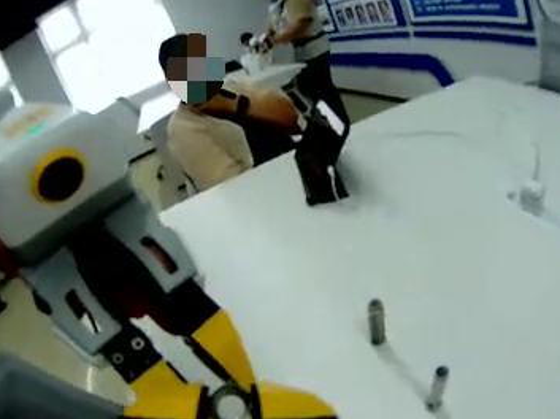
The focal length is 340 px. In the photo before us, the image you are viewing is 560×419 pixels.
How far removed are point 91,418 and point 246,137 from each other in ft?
3.094

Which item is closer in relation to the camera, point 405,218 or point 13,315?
point 405,218

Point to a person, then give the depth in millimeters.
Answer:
(203, 123), 1012 millimeters

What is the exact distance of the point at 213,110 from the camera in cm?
103.8

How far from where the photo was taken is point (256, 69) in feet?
7.923

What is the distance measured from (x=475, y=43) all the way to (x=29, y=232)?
8.670 feet

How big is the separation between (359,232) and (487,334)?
9.27 inches

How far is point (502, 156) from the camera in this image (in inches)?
20.09

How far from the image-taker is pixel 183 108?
104.6cm

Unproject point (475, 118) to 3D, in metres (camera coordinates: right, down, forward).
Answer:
(0.466, -0.216, 0.671)

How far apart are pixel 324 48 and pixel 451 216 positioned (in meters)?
2.232

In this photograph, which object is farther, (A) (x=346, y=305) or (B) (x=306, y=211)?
(B) (x=306, y=211)

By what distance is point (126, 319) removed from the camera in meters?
0.141

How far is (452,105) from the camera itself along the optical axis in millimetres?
767

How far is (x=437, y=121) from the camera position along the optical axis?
2.326ft

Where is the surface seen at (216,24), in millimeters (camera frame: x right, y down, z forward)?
(-772, -2523, 3971)

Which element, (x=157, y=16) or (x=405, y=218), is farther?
(x=157, y=16)

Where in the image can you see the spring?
[227,408]

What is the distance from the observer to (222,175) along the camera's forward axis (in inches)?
39.18
